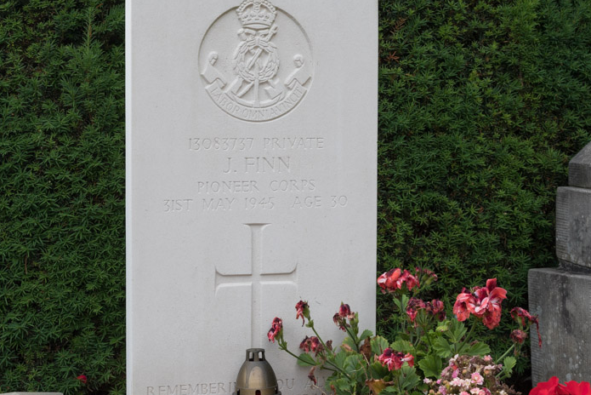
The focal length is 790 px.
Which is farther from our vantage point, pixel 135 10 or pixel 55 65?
pixel 55 65

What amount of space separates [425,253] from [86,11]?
78.2 inches

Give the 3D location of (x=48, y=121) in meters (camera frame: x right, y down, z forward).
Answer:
(-1.11, -0.34, 3.48)

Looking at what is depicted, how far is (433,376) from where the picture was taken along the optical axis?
95.9 inches

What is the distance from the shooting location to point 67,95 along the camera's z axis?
3517 mm

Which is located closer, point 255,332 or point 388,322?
point 255,332

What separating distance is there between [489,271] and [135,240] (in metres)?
2.06

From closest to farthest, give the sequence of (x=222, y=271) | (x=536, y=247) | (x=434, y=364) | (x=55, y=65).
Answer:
(x=434, y=364), (x=222, y=271), (x=55, y=65), (x=536, y=247)

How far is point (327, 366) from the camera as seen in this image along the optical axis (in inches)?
109

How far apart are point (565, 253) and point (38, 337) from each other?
2604 millimetres

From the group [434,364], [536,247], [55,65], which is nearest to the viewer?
[434,364]

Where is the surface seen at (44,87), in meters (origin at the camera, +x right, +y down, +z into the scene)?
(-1.14, -0.50, 3.53)

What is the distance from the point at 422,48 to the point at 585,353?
5.42 ft

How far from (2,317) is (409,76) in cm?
224

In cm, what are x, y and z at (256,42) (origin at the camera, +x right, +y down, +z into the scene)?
(-14, -56, 285)

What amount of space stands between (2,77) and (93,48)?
42 cm

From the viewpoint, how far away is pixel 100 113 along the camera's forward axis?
11.7ft

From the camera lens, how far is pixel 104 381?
3586 millimetres

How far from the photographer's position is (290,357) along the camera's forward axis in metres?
2.95

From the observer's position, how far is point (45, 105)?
3.50m

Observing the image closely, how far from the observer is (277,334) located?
275 cm

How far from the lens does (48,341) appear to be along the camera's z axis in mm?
3582
